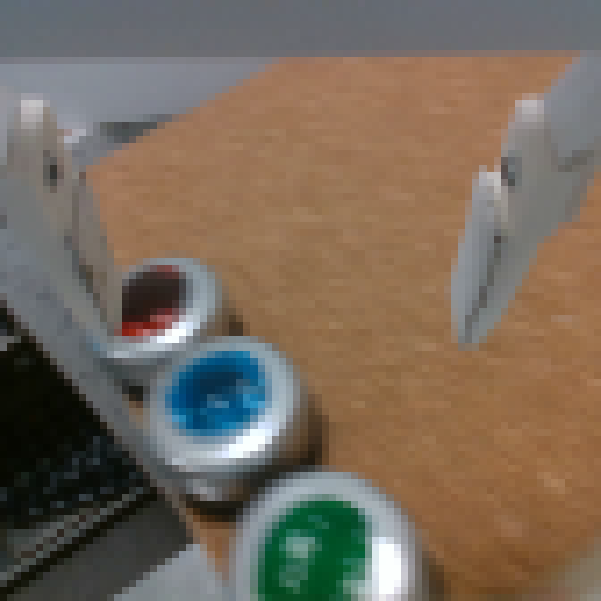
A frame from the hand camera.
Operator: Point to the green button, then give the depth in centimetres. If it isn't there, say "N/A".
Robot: x=318, y=547, 24.3 cm
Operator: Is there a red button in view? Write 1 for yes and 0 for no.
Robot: 1
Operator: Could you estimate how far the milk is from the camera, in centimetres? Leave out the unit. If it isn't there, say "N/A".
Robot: N/A
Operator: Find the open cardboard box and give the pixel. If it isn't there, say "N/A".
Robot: N/A
